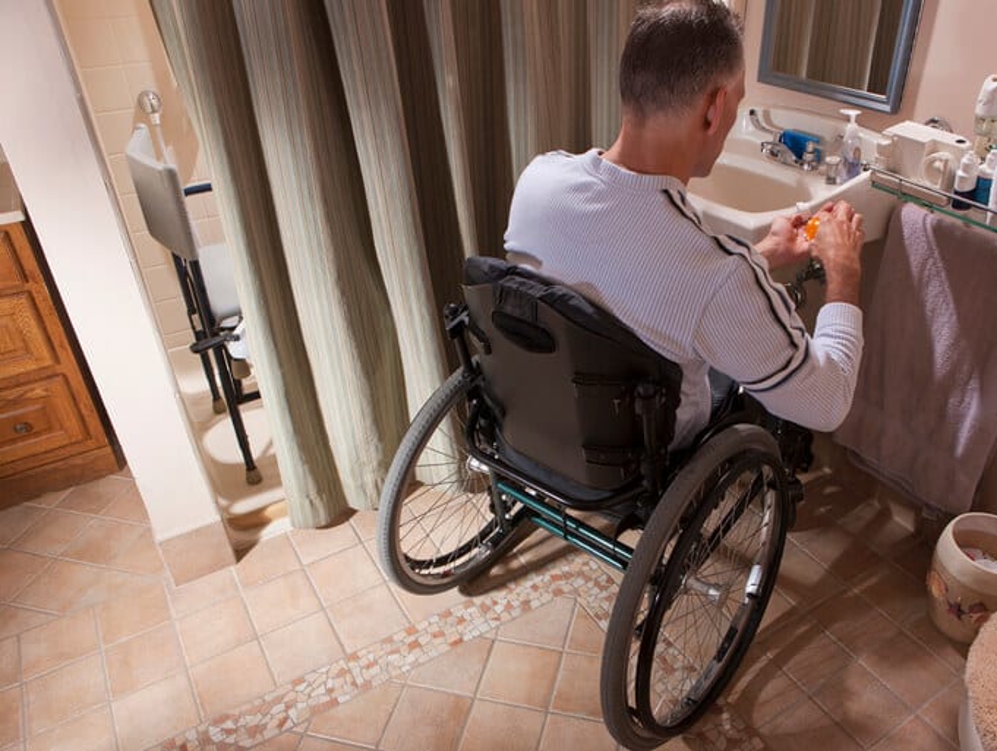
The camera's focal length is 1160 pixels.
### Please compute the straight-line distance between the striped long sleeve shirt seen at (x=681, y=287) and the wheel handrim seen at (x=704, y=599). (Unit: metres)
Around 0.751 m

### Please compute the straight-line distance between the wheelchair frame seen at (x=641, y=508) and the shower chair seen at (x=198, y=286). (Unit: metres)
Around 1.123 m

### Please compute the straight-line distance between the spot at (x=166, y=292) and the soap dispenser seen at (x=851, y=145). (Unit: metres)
Around 1.820 m

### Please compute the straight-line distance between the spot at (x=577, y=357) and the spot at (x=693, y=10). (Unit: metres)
Around 0.550 m

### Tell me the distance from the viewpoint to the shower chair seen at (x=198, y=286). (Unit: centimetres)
Around 250.4 cm

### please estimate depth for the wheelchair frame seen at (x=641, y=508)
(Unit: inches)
Around 77.2 in

